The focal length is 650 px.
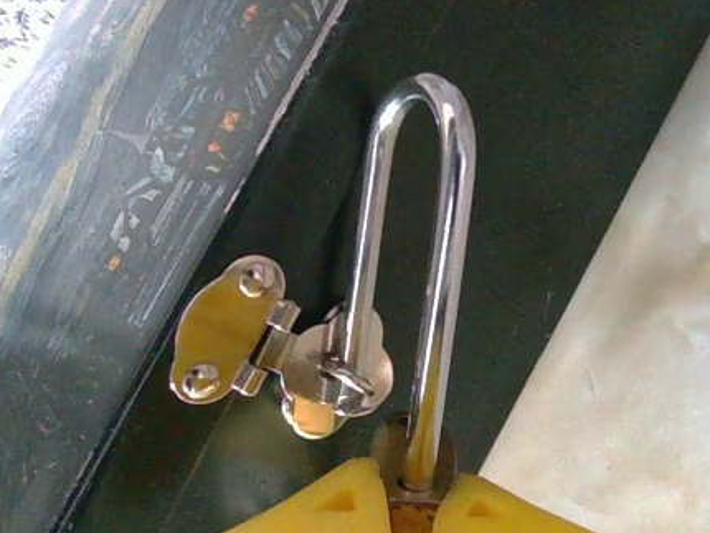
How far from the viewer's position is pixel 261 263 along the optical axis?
0.088 m

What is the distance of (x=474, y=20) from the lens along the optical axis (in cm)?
9.7

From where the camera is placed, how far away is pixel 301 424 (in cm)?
9.8

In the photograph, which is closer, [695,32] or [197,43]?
[197,43]

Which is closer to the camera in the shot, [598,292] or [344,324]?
[344,324]

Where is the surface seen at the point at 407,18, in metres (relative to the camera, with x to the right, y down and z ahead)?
(0.007, -0.035, 0.090)

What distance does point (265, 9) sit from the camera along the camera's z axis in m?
0.100

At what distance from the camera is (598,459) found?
12.7 centimetres

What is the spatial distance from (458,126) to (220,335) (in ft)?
0.134

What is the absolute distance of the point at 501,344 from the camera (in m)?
0.135

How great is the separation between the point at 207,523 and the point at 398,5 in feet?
0.261

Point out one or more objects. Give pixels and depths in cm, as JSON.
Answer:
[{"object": "padlock", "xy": [441, 311], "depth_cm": 7.7}, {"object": "box", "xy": [114, 193], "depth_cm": 11.6}, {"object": "small silver latch", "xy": [258, 345], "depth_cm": 9.1}]

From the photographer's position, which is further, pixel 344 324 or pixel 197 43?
pixel 197 43

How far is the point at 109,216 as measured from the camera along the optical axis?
4.47 inches

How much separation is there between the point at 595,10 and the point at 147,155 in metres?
0.083

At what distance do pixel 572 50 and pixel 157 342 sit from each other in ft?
0.279

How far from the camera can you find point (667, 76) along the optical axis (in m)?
0.139

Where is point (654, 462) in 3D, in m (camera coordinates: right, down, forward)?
(0.057, 0.037, 0.119)
